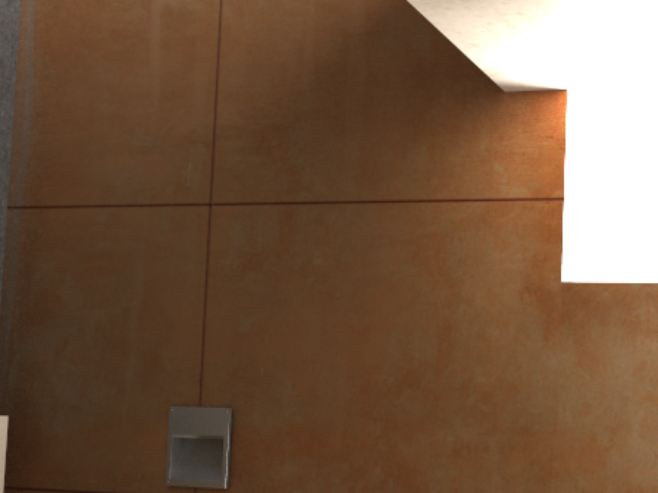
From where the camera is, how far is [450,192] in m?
4.10

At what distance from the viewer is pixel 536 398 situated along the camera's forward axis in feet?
12.8

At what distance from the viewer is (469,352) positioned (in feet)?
13.1

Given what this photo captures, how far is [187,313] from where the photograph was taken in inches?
174

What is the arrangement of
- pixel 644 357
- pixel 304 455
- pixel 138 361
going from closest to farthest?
pixel 644 357, pixel 304 455, pixel 138 361

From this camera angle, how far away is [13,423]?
15.2ft

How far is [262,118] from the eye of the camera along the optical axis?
4404 millimetres

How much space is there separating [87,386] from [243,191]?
2.81ft

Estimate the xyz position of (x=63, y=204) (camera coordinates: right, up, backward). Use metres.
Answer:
(-0.91, 0.14, -4.66)

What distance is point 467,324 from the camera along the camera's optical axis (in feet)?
13.2

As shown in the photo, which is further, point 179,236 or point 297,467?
point 179,236

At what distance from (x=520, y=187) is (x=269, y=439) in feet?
3.77

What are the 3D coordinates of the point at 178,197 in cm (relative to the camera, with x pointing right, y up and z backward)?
(-50, 16, -449)

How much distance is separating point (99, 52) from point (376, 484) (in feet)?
5.93

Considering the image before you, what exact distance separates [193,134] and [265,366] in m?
0.83

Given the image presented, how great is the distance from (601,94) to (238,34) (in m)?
1.25

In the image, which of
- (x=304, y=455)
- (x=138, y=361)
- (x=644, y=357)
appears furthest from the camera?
(x=138, y=361)

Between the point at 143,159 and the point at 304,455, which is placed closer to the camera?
the point at 304,455

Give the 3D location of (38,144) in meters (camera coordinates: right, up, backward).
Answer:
(-1.00, 0.35, -4.73)

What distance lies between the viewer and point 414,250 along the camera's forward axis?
13.5 feet

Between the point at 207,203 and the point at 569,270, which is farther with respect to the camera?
the point at 207,203

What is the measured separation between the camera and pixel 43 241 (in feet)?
15.3

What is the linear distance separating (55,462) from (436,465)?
53.8 inches
